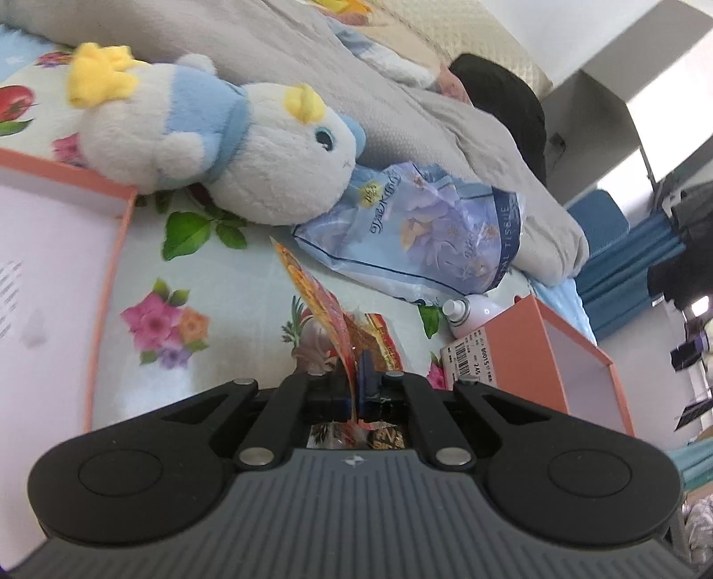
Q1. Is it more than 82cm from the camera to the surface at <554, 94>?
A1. Yes.

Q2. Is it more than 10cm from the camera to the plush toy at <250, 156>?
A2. Yes.

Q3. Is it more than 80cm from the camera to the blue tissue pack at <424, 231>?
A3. No.

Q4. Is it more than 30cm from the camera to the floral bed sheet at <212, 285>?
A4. No.

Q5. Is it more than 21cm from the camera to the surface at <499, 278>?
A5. Yes.

